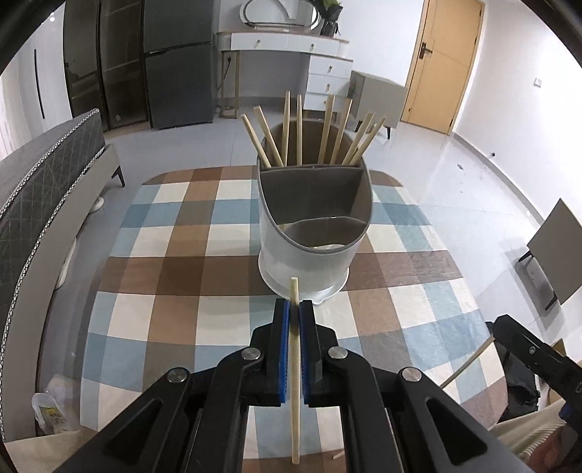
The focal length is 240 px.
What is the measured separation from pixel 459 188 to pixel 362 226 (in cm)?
158.3

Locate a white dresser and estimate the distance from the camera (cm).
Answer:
[328, 66], 141.7 cm

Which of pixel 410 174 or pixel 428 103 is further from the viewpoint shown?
pixel 428 103

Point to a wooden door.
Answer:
[443, 56]

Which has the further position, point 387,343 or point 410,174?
point 410,174

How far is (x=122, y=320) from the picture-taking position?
22.8 centimetres

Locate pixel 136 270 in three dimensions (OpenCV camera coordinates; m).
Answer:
(-0.217, 0.045, 0.281)

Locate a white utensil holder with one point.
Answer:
(312,233)

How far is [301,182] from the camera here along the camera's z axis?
0.734 ft

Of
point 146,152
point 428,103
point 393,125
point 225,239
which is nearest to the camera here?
point 225,239

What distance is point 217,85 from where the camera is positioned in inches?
61.88

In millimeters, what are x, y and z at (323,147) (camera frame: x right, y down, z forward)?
(34, -94, 237)

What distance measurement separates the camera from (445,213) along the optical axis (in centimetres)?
107.3

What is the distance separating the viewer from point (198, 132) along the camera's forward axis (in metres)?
1.441

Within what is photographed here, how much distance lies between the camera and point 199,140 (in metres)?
1.343

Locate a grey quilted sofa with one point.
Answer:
[35,187]

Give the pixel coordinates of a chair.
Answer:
[554,253]

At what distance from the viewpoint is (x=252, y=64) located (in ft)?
5.544

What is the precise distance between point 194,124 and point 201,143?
0.389 metres

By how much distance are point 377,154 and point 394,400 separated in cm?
160.9

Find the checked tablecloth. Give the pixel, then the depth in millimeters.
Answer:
[169, 279], 279 millimeters

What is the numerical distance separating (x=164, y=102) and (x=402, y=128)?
2141mm

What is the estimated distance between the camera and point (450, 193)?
124.4cm
